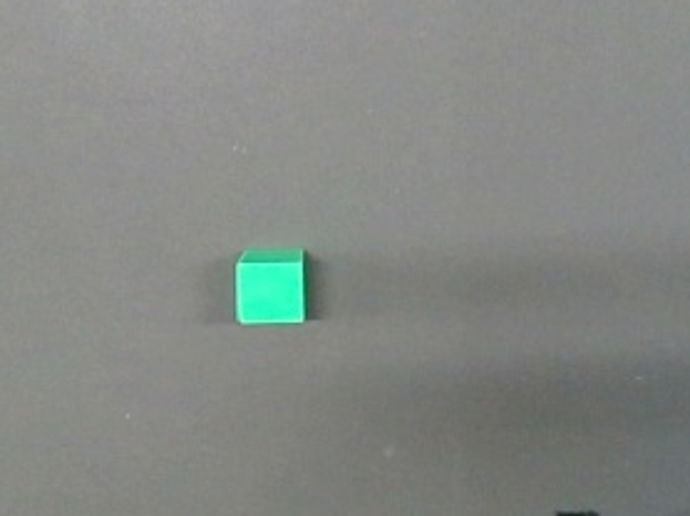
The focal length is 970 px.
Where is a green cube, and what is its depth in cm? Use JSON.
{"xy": [269, 274], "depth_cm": 53.7}
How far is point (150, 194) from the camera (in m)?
0.560
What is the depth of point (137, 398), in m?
0.582
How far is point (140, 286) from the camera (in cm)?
57.0
